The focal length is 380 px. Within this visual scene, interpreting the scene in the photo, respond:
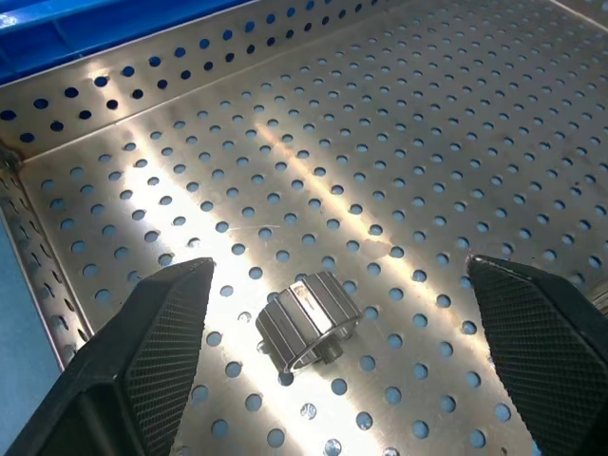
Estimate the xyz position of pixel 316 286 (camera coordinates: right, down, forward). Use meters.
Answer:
(0.007, 0.023, 0.145)

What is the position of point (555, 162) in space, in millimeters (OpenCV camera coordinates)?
(161, -40, 233)

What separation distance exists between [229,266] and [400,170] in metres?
0.114

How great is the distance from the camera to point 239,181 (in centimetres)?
21.2

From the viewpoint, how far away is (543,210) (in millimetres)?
214

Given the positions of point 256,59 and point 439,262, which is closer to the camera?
point 439,262

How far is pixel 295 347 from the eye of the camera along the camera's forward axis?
139 millimetres

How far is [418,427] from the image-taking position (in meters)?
0.154

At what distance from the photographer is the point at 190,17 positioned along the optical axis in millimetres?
232

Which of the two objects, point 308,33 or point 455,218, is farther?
point 308,33

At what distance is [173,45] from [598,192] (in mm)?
268

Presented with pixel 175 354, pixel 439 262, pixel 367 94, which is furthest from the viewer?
pixel 367 94

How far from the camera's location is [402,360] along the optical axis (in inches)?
6.58

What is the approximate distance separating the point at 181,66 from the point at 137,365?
213 mm

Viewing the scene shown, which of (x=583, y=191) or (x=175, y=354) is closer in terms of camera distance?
(x=175, y=354)

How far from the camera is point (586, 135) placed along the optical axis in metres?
0.246

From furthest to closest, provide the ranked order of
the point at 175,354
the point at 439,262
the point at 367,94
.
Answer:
the point at 367,94 → the point at 439,262 → the point at 175,354

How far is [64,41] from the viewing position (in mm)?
195

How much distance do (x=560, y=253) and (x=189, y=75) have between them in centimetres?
24.2

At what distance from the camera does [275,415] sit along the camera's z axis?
154 millimetres

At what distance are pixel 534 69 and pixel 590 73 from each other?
0.043 m

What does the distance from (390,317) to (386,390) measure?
3.3 cm

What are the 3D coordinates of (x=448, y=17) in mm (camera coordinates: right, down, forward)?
(124, -171, 305)
